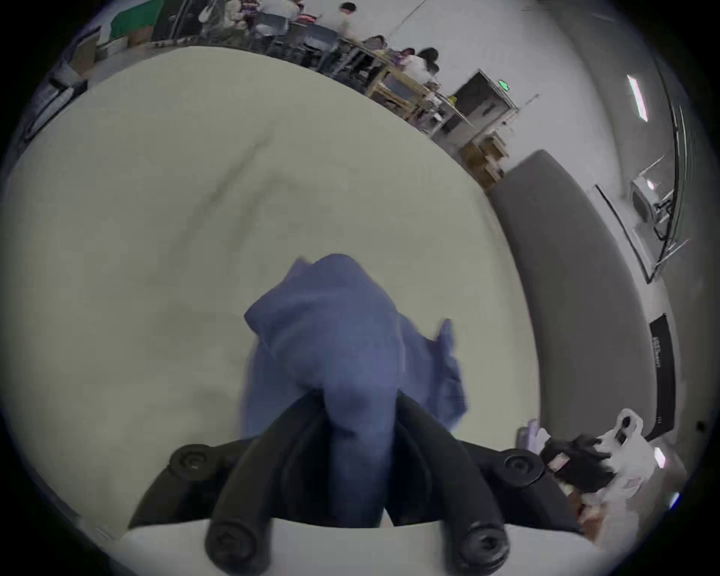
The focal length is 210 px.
1. I want to know how far the spot at (493, 293) is from the camera.
55.0 centimetres.
2. I'm trying to figure out if the spot at (202, 370) or the spot at (368, 150) is closer to the camera. Which?
The spot at (202, 370).
3. Which is at less depth: the spot at (374, 130) or the spot at (310, 157)?
The spot at (310, 157).
4. Checking: how far is the spot at (490, 285) from my camera right now?
55.6 centimetres.
